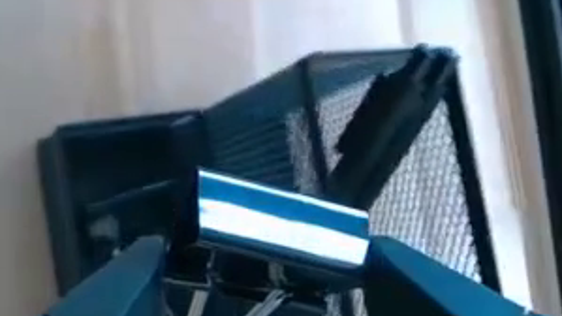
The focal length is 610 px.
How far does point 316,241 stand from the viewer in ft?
0.323

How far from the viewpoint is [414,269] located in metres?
0.092

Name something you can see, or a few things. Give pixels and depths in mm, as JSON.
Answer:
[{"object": "binder clip", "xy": [260, 241], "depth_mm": 94}]

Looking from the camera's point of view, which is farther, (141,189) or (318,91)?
(141,189)

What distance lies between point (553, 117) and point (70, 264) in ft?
0.917

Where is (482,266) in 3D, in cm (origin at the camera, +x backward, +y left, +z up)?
(-19.6, -6.1, -3.3)

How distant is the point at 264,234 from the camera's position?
3.73 inches

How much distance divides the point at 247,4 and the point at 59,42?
0.086 metres

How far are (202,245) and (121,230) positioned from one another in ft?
0.417

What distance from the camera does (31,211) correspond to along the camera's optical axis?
0.677 ft

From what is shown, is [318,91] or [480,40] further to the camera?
[480,40]

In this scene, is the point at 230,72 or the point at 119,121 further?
the point at 230,72

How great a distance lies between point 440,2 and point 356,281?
0.869 ft

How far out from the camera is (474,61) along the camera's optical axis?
34.4 centimetres

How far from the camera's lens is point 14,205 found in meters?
0.203

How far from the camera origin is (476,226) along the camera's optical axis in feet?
0.647

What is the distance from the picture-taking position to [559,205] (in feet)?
1.171

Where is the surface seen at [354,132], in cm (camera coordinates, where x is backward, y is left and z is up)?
(-18.0, -2.1, 0.7)
